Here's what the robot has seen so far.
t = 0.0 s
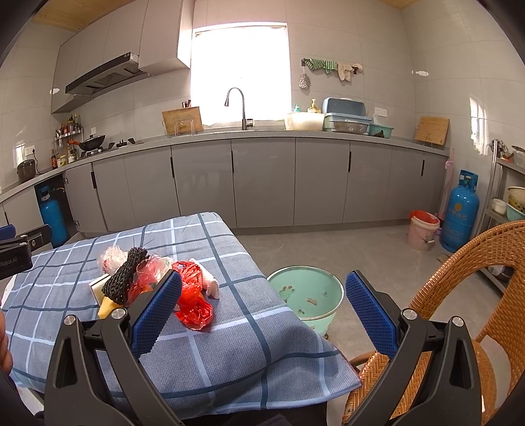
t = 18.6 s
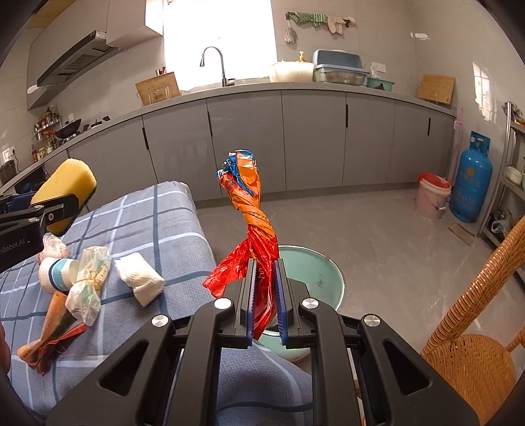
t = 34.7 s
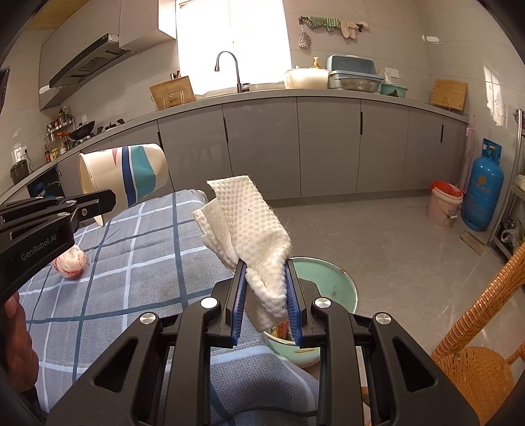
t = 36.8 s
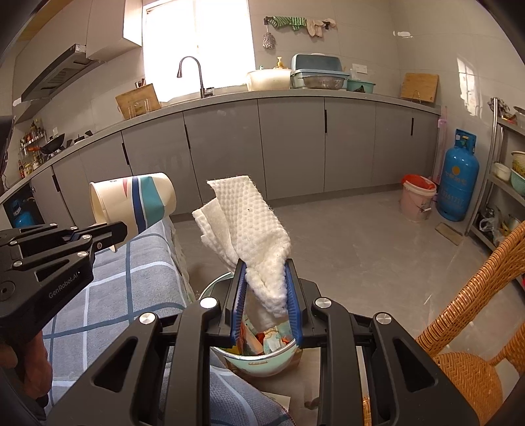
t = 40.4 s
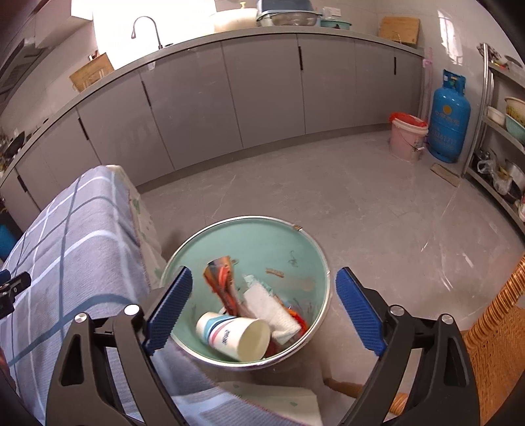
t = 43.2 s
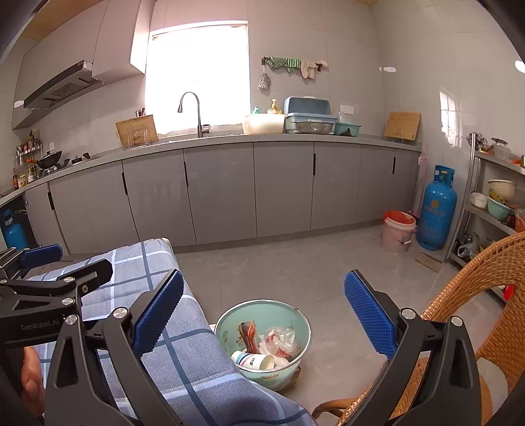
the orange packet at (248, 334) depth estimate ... 43.7 cm
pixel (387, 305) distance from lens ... 7.3 cm
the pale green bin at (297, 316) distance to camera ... 46.0 cm
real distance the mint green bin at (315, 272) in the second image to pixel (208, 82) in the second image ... 162.3 cm
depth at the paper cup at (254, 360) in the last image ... 35.5 cm
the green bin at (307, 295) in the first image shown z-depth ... 62.1 cm
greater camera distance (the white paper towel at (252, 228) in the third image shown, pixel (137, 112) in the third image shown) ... pixel (137, 112) in the third image shown
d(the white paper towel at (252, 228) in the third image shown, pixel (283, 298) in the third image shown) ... 4.7 cm
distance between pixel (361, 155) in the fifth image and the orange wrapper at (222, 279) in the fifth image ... 115.2 cm
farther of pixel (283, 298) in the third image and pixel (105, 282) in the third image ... pixel (105, 282) in the third image
